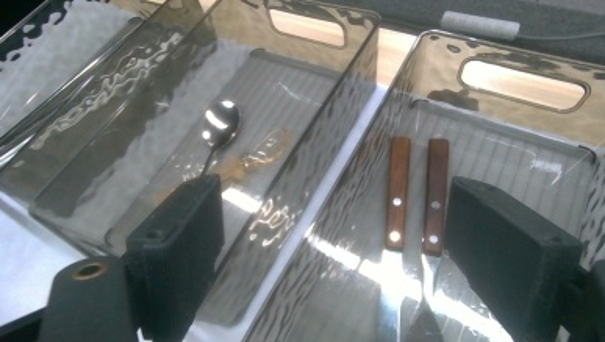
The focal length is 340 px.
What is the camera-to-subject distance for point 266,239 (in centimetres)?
23.3

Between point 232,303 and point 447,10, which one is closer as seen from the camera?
point 232,303

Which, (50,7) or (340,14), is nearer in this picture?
(340,14)

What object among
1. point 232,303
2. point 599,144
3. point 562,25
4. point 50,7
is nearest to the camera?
point 232,303

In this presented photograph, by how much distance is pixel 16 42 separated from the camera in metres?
0.359

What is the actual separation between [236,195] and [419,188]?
15.4 cm

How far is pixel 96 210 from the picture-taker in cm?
28.3

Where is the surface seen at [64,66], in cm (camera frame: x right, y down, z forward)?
(-28.7, -12.7, 40.9)

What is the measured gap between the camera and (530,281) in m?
0.068

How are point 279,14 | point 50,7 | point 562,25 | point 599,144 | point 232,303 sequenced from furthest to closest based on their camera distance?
point 562,25 → point 50,7 → point 279,14 → point 599,144 → point 232,303

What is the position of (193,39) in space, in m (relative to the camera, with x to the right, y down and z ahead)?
(-0.100, -0.120, 0.311)

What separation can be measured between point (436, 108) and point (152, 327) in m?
0.299

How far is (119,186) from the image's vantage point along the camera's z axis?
11.62 inches

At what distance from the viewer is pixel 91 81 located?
293mm

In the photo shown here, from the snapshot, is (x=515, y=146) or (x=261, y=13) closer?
(x=515, y=146)

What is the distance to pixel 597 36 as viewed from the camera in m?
1.188

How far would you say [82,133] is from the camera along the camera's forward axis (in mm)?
301

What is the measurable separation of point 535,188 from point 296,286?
0.656 feet

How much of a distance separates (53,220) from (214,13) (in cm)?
22.4

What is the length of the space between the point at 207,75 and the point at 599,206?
13.29 inches

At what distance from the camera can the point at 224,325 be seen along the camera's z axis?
248 mm

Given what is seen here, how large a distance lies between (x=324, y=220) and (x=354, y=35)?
18.1 cm

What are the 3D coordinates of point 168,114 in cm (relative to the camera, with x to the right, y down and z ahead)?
(-12.4, -5.2, 31.3)
